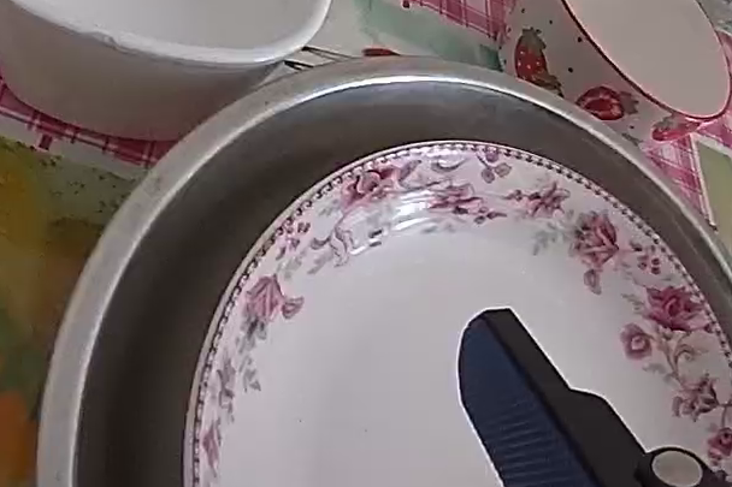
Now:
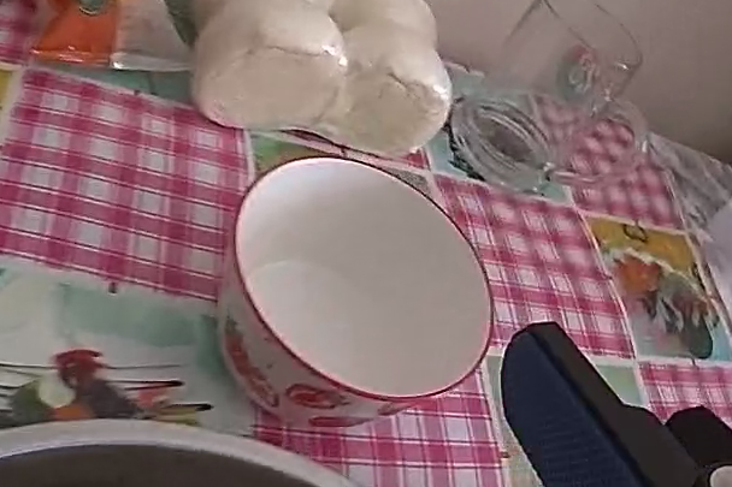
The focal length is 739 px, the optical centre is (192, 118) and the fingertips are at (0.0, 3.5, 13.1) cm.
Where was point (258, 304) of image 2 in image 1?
[571, 8]
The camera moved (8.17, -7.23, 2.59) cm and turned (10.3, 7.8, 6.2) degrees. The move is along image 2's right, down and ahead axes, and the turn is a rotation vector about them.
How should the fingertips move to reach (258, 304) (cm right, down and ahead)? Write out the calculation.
In image 1: (571, 8)
Lens distortion: too large to triangulate
Depth by eye ≈ 24.6 cm
Right of the camera ≈ 2.3 cm
Down from the camera ≈ 6.4 cm
Offset = (right, down, depth) - fingertips = (2.3, 6.4, 24.6) - (0.0, 3.5, 13.1) = (2.3, 2.9, 11.5) cm
If I closed now, would that point be between the fingertips? no
